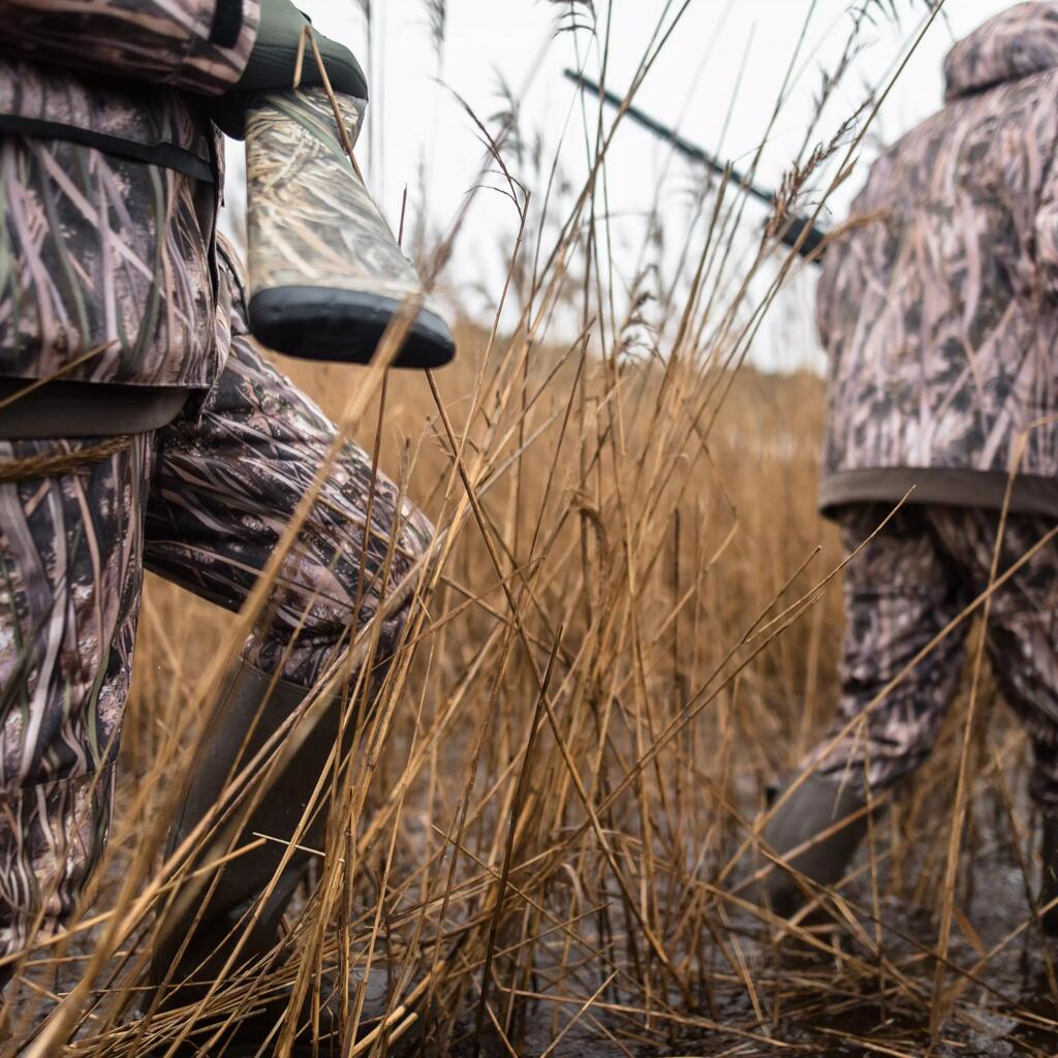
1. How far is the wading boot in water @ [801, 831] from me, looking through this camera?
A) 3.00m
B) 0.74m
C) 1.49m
A) 3.00m
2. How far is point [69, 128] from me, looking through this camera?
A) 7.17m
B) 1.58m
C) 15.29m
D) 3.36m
B) 1.58m
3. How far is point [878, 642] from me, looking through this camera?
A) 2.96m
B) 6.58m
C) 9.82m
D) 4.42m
A) 2.96m
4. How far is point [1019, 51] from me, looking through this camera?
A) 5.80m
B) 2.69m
B) 2.69m
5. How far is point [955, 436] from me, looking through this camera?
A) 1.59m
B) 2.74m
B) 2.74m
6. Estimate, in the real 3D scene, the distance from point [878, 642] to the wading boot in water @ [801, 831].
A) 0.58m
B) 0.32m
B) 0.32m
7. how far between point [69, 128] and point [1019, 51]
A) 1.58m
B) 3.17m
A) 1.58m
